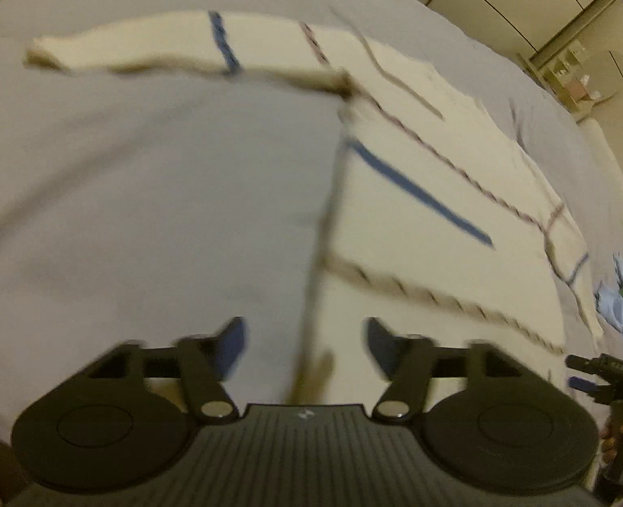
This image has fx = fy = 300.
How far back from the lens is the spot at [529, 395], in cm?
5.4 cm.
The cream sweater seen at [432, 203] or the grey sheet seen at [149, 186], which one's closer?
The grey sheet.
Which is nearest the camera out of the spot at [318, 88] and the spot at [408, 303]?
The spot at [408, 303].
which one is more distant the spot at [417, 159] or the spot at [387, 297]
The spot at [417, 159].
Please estimate how far the grey sheet seen at [149, 186] lies from the spot at [318, 88]. Give it in cm.
21.3 cm.
Which one's further back, the spot at [435, 329] or the spot at [111, 189]?
The spot at [435, 329].
So how far is the spot at [529, 395] from the cream sweater seen at [432, 203], in cm?
26.7 cm.
